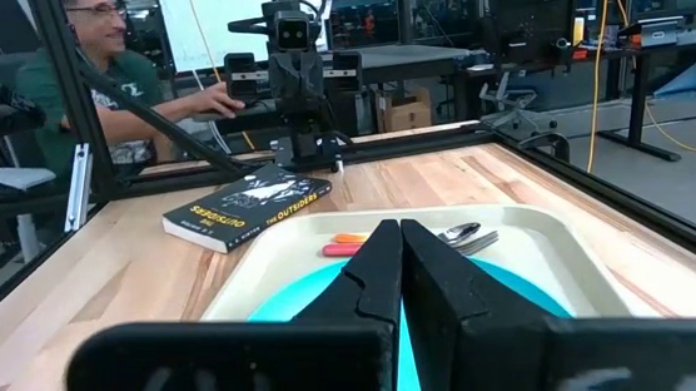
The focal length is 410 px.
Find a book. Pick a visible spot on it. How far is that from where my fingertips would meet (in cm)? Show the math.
Where the fingertips would meet: at (404, 235), depth ≈ 10.9 cm
Book: at (219, 221), depth ≈ 54.6 cm
Ahead = object depth - fingertip depth = 54.6 - 10.9 = 43.7 cm
Right of the fingertips ≈ -20.7 cm
Down from the fingertips ≈ 5.5 cm
Distance = sqrt(ahead^2 + right^2 + down^2) = sqrt(43.7^2 + (-20.7)^2 + 5.5^2) = 48.7 cm
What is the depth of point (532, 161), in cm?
67.0
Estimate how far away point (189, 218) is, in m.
0.557
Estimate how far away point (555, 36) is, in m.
2.349
